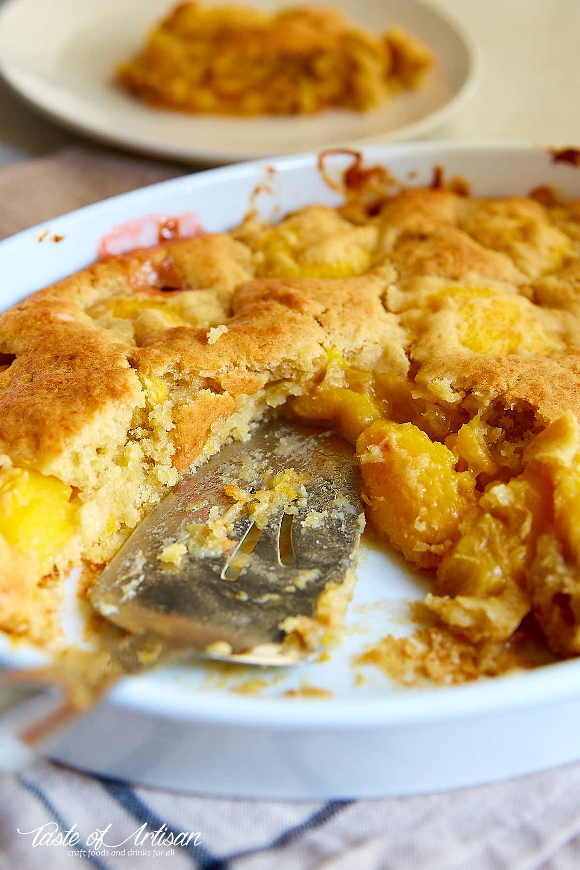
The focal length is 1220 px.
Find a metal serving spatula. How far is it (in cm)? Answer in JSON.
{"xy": [255, 552], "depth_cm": 37.4}
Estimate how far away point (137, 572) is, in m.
0.366
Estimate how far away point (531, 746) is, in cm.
32.1
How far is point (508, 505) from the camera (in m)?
0.364
